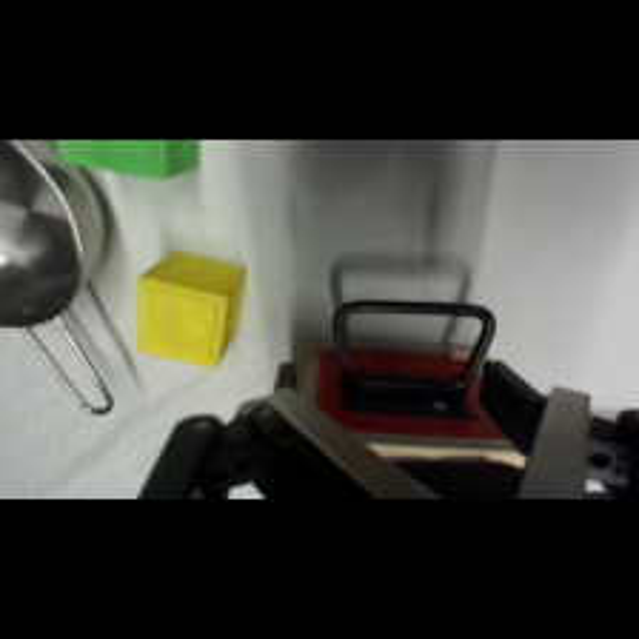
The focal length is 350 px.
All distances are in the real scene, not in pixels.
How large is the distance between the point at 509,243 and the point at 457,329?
0.074 metres

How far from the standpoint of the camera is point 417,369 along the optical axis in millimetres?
269

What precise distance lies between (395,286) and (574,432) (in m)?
0.188

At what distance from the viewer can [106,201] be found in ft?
0.798

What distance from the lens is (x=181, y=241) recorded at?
0.255 metres

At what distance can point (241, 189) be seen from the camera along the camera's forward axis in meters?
0.237

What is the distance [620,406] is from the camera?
312 millimetres

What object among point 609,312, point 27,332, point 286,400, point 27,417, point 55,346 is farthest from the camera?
point 27,417

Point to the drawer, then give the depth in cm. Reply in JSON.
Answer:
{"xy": [415, 383], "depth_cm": 24.4}

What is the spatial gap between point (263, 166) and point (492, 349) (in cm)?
22.9

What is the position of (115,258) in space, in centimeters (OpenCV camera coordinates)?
(-15.6, -5.0, 26.2)

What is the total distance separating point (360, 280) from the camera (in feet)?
0.871

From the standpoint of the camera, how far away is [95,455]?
36.3cm

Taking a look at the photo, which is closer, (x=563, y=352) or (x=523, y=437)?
(x=523, y=437)

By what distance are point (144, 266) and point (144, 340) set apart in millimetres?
66

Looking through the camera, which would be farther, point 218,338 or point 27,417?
point 27,417

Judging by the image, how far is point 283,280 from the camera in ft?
0.877

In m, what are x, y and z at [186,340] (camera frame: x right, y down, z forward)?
(-0.091, 0.012, 0.234)
